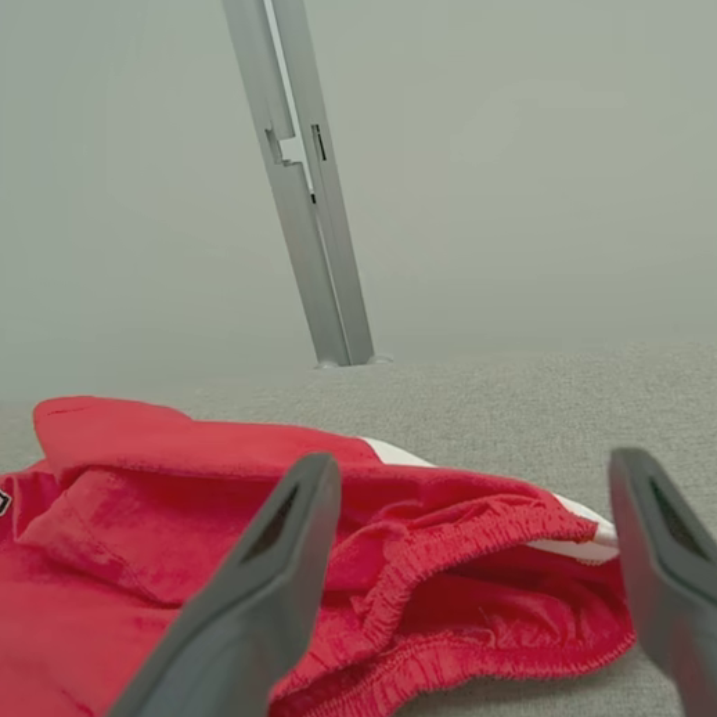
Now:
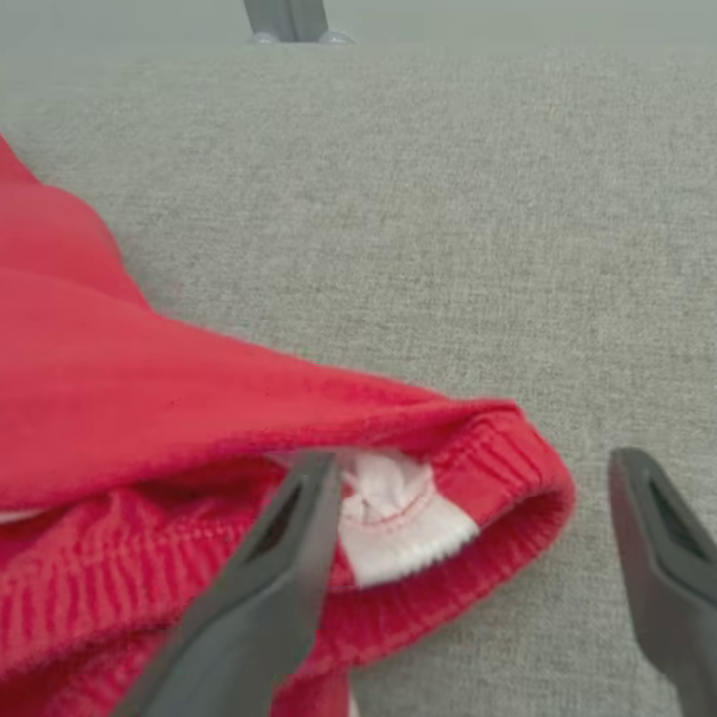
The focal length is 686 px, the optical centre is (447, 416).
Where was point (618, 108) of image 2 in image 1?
[611, 375]
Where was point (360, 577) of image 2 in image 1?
[563, 558]
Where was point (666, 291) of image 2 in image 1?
[665, 458]
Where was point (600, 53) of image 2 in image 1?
[591, 348]
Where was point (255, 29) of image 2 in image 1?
[320, 360]
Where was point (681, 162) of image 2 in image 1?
[656, 397]
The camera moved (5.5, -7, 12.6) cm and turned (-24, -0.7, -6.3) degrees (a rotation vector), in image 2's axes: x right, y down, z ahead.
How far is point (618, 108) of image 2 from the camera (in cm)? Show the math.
In image 1: (611, 375)
Lens distortion: small
Corrected for the turn = (611, 375) rotated by (24, 0.7, 6.3) degrees = (661, 83)
Disparity in x = 661 − 618 = 43 px
Pixels from centre = 661 − 447 = 214 px
Depth = (focal length × move right − pixels from centre × move ahead) ÷ disparity = (686 × 5.5 − 214 × 12.6) ÷ 43 = (3773 − 2696.4) ÷ 43 = 1076.6 ÷ 43 = 25.0 cm
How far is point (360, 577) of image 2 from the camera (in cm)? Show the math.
In image 1: (563, 558)
Lens distortion: small
Corrected for the turn = (563, 558) rotated by (24, 0.7, 6.3) degrees = (571, 279)
Disparity in y = 279 − 577 = -298 px
Pixels from centre = 279 − 416 = -137 px
Depth = (focal length × move down − pixels from centre × move ahead) ÷ disparity = (686 × (-7) − (-137) × 12.6) ÷ (-298) = (-4802 − (-1726.2)) ÷ (-298) = -3075.8 ÷ (-298) = 10.3 cm
